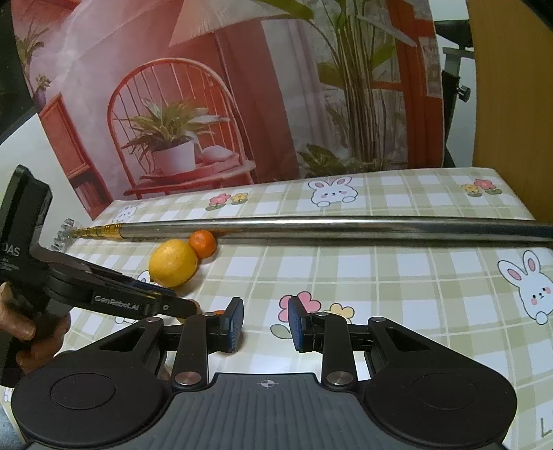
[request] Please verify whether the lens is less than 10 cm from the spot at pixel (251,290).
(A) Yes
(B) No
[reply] (B)
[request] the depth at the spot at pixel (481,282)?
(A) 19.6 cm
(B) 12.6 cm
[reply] (A)
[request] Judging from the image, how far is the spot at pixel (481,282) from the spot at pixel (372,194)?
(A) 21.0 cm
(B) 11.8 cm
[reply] (A)
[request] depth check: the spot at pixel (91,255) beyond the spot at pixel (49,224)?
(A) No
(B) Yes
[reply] (A)
